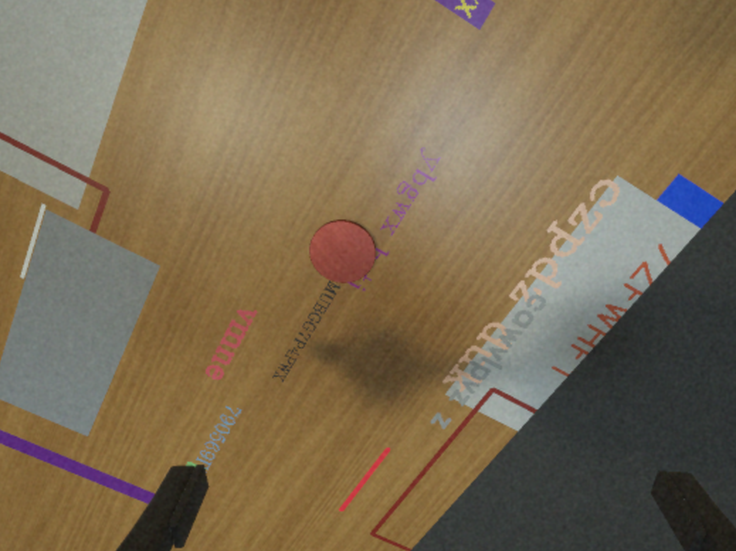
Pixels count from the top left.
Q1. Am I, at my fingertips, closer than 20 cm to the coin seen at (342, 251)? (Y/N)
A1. Y

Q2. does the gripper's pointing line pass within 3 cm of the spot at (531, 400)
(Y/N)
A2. N

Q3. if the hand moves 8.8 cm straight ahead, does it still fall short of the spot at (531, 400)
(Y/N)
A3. N

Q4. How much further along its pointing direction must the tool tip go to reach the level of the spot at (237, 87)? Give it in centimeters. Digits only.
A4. 6.4

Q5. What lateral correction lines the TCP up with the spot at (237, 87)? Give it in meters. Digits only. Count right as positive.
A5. -0.056

